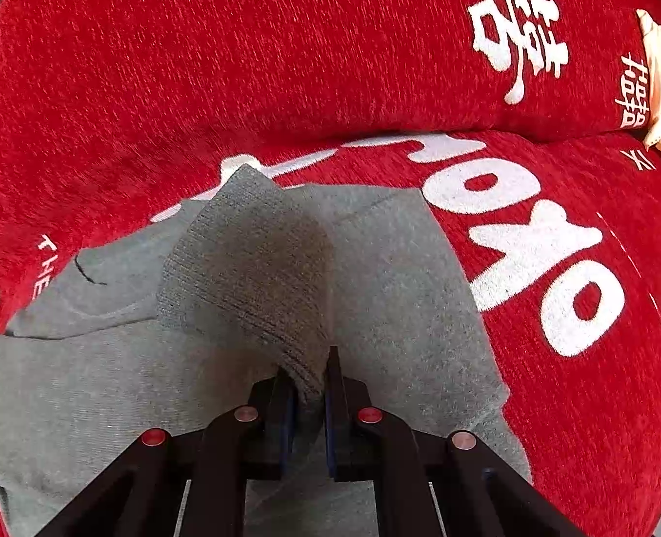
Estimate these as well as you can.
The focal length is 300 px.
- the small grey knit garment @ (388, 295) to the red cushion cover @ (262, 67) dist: 17.2 cm.
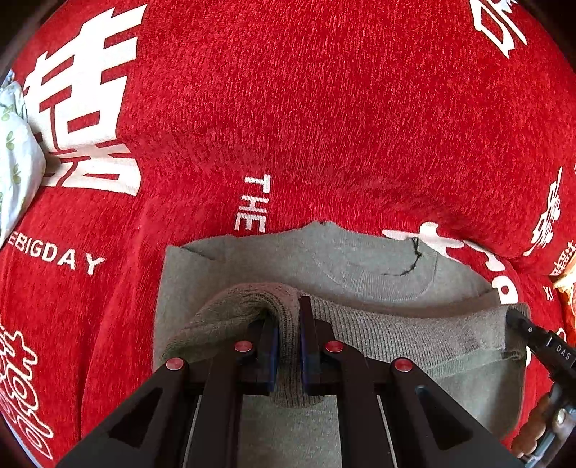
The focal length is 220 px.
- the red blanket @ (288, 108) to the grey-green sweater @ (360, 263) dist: 16.3 cm.
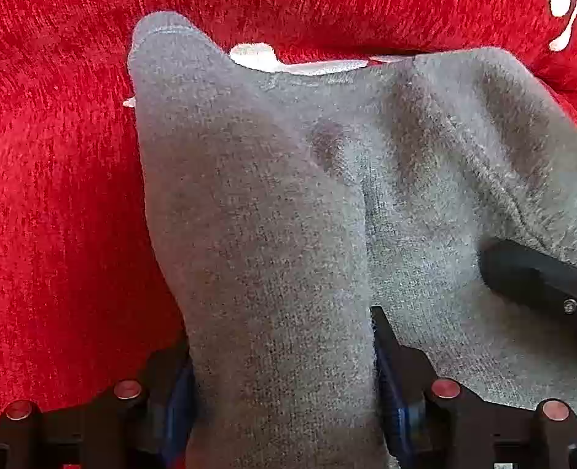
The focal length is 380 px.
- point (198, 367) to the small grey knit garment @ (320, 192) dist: 5.9 cm.
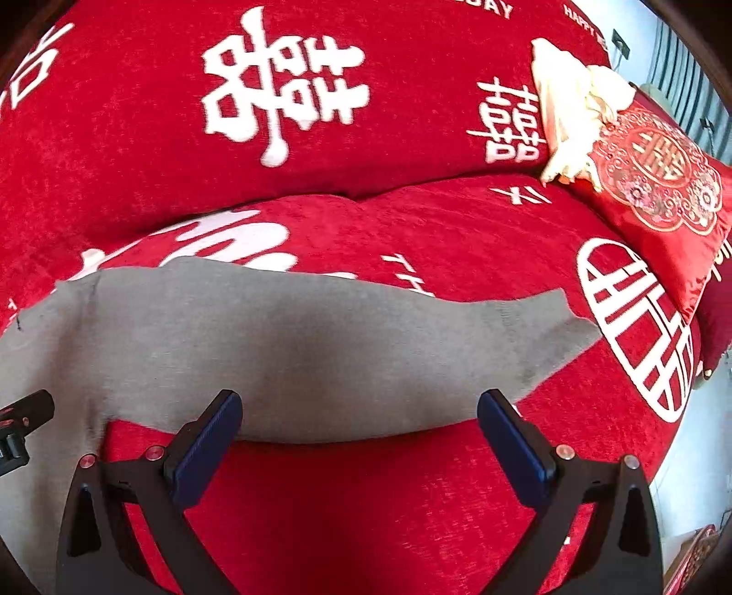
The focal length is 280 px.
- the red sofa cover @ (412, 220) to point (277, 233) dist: 16.1 cm.
